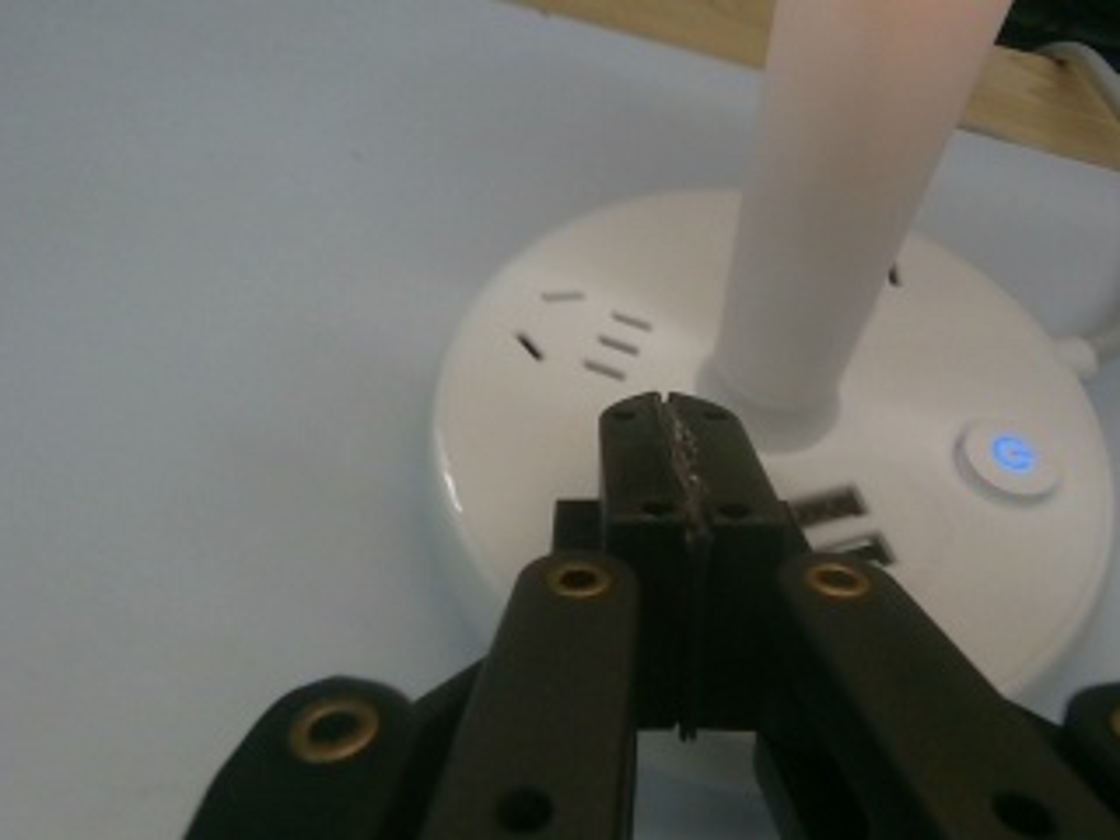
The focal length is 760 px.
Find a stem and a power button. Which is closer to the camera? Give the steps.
Stem: at (845, 211), depth: about 8.9 cm
Power button: at (1013, 456), depth: about 12.2 cm
Depths: 8.9 < 12.2
Closer: stem
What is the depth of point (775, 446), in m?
0.12
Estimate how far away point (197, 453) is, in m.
0.16
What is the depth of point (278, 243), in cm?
19.3
